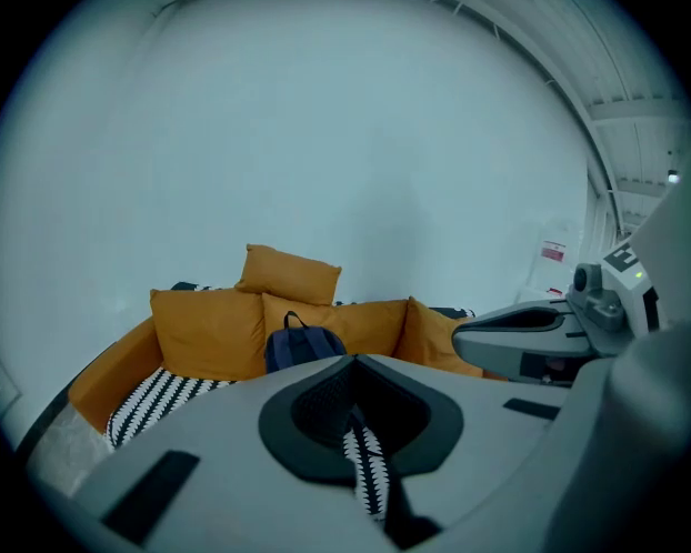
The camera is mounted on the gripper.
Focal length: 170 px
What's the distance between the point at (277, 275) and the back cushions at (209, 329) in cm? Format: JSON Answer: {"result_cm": 31.4}
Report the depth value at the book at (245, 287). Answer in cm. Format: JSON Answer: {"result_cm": null}
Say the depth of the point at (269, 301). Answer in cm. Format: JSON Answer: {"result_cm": 51.1}
